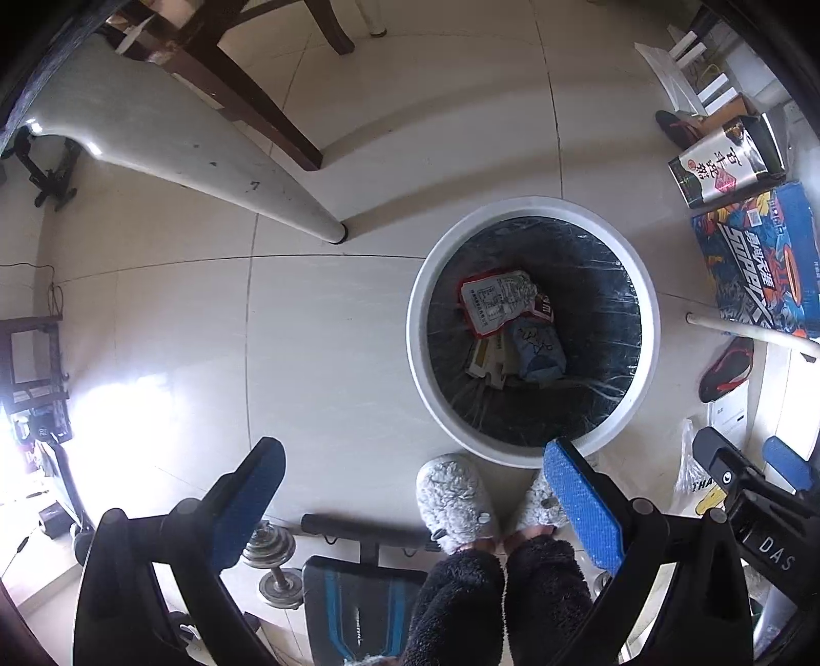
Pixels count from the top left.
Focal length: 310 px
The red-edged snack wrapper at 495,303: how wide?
6.7 cm
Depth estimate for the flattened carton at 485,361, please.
41.7 cm
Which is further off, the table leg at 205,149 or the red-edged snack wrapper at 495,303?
the red-edged snack wrapper
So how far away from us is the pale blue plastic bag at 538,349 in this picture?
38.8 cm
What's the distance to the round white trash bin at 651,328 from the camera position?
24.3 cm
